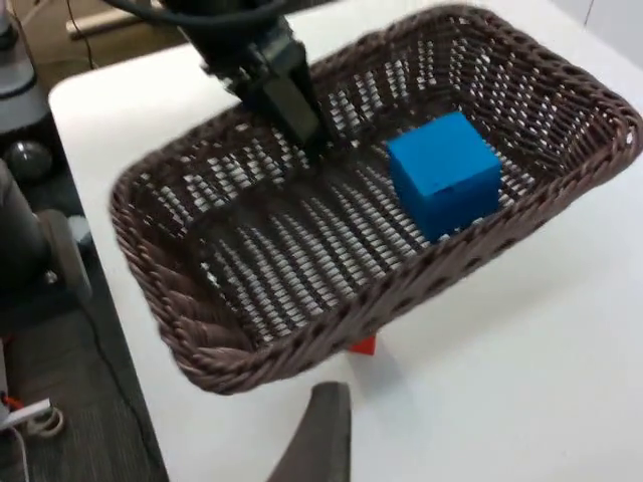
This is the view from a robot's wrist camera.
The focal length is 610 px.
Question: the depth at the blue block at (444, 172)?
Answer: About 40.6 centimetres from the camera.

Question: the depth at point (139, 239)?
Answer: About 41.0 centimetres from the camera.

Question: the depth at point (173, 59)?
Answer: About 84.4 centimetres from the camera.

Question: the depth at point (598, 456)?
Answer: About 50.2 centimetres from the camera.

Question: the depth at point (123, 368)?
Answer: About 145.4 centimetres from the camera.

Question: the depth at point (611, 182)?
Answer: About 69.1 centimetres from the camera.

